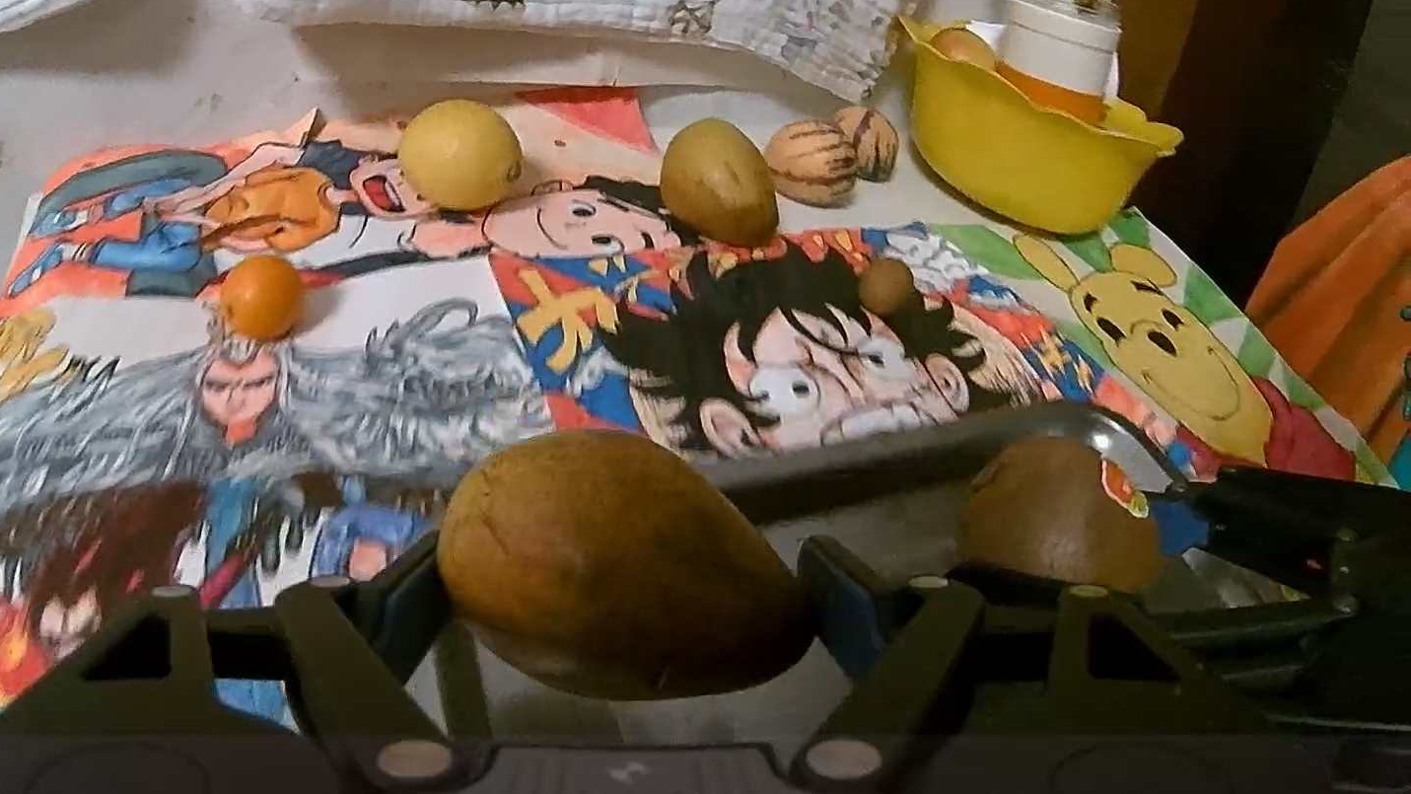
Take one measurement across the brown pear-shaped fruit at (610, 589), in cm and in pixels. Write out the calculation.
Physical span: about 4.7 cm
Edge pixels: (535, 678), (705, 480)
Span in the image = sqrt((705 - 535)^2 + (678 - 480)^2) = 261 px
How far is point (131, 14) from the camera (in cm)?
29.6
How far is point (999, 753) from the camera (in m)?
0.06
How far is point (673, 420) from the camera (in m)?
0.27
